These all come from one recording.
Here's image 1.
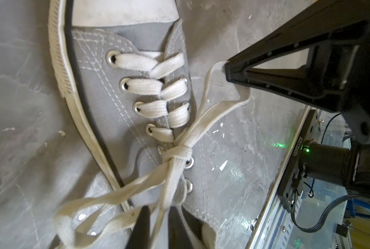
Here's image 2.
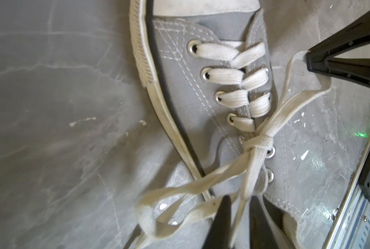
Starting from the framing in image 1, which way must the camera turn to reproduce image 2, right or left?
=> left
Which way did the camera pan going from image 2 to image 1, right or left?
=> right
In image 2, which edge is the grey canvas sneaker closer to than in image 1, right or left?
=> right
